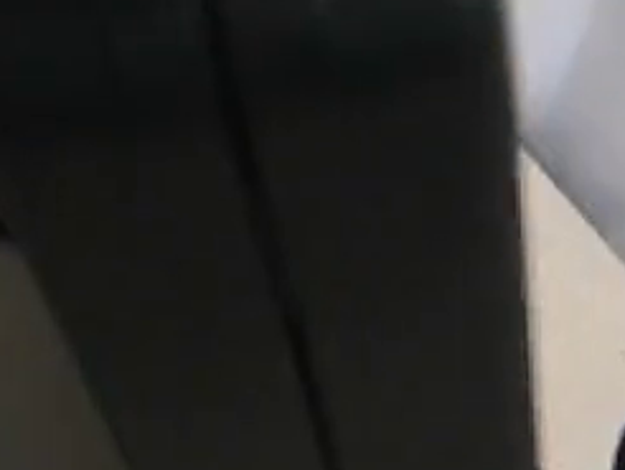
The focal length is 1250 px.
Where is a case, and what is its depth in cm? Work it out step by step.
Location: (245, 232)
Endpoints: (23, 256), (522, 218)
Apparent size = sqrt((522 - 23)^2 + (256 - 218)^2) = 500 px
True size ≈ 5.4 cm
Distance = focal length * true size / apparent size = 1250 * 5.4 / 500 = 13.5 cm
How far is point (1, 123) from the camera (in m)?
0.124
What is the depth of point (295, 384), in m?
0.153
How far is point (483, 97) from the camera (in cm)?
12.2
